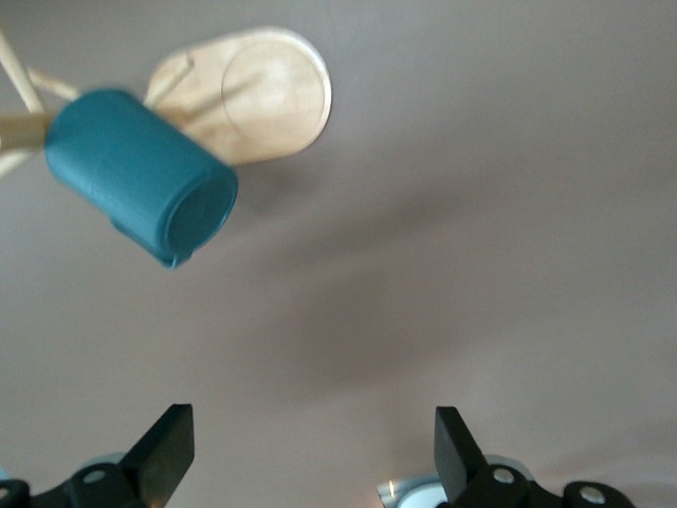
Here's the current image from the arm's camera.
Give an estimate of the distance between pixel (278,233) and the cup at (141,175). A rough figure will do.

303mm

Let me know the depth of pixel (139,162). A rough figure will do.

245mm

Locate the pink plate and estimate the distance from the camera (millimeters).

pink plate not visible

